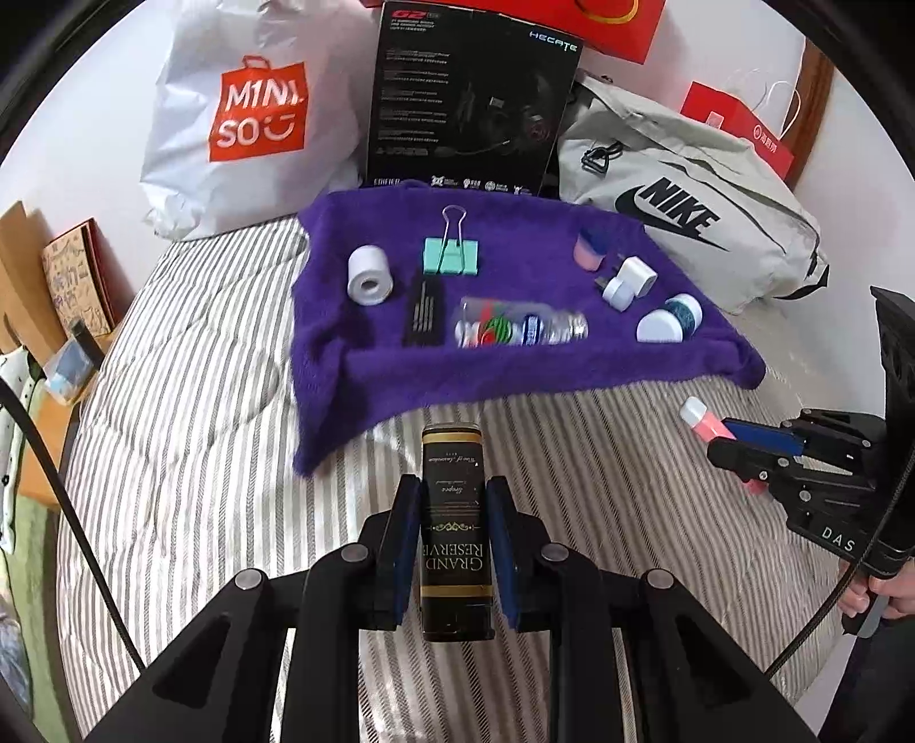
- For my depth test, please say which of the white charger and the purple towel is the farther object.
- the white charger
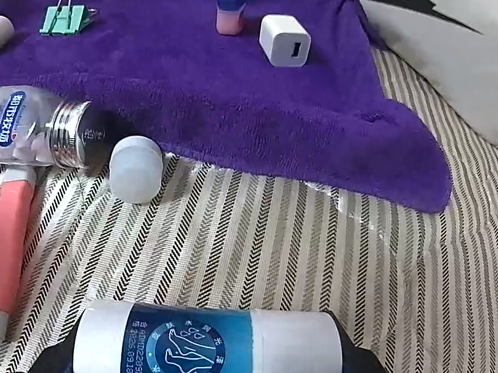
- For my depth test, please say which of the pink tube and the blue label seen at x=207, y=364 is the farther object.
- the pink tube
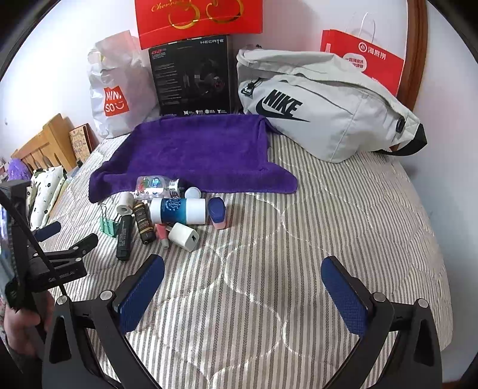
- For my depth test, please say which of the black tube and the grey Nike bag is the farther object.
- the grey Nike bag
